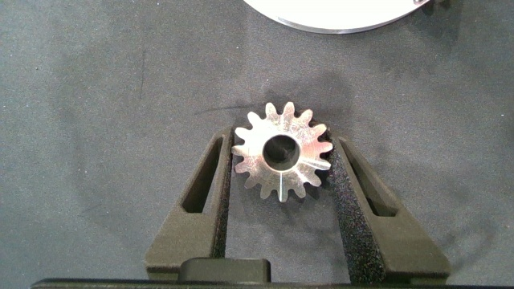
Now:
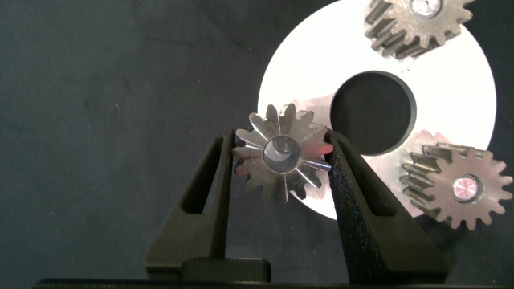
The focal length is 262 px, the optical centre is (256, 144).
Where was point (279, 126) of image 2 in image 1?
moved
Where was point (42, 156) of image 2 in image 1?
out of view
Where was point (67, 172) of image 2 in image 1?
out of view
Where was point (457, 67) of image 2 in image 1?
out of view
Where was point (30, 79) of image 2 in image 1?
out of view
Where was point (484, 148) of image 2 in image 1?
out of view
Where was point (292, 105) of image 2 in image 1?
moved
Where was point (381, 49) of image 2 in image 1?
out of view
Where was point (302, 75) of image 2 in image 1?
out of view
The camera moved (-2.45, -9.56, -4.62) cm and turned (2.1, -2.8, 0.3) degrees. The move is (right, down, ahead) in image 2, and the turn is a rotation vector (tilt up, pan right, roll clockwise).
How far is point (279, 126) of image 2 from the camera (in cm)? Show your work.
In image 1: it moved, so can't triangulate
Depth by eye: about 10.7 cm
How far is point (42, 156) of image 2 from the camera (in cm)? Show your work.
In image 1: out of view, so can't triangulate
Depth by eye: about 18.1 cm
